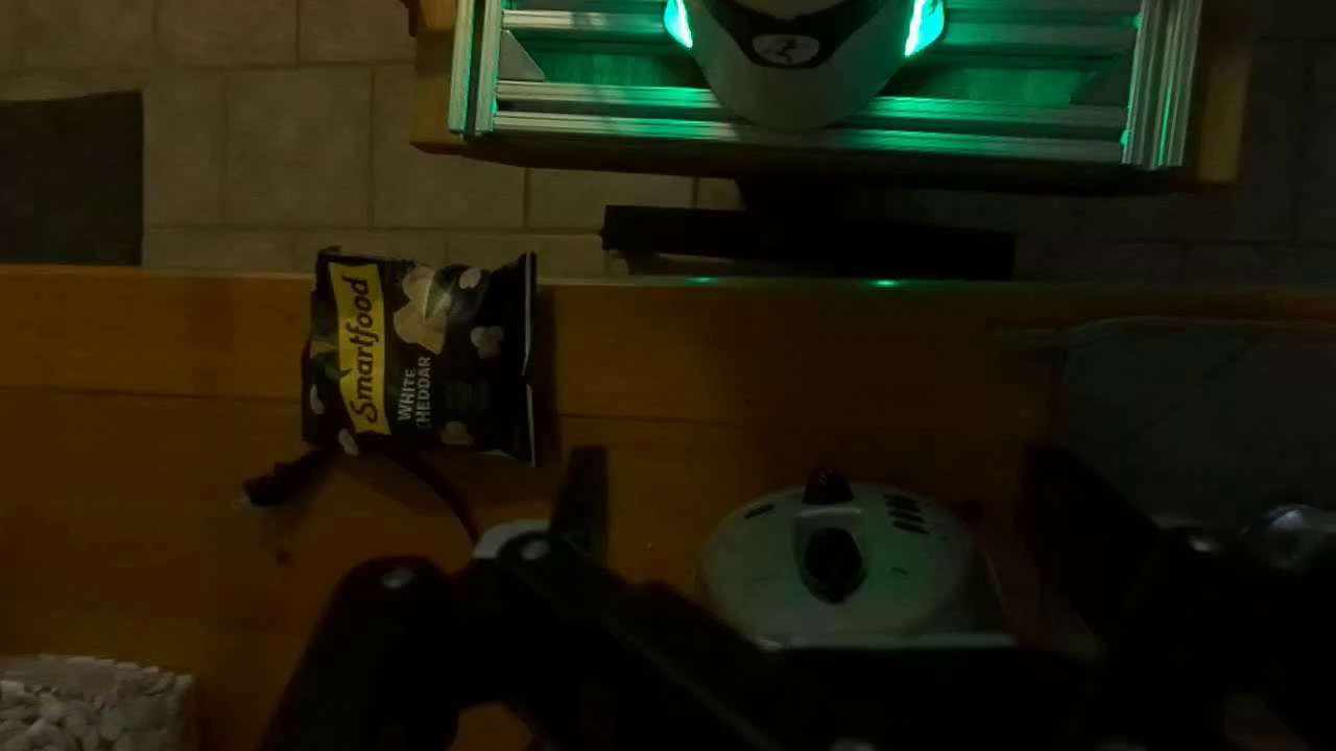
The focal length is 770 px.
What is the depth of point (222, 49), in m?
1.44
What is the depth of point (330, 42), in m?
1.40
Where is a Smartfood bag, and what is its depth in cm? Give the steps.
Location: (422, 361)
Endpoints: (302, 352), (532, 358)
Apparent span = √((532 - 302)² + (358 - 352)²) = 230 px
True span ≈ 14.0 cm
Depth = focal length · true span / apparent span = 770 · 14.0 / 230 = 46.9 cm
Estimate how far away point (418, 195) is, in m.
1.38
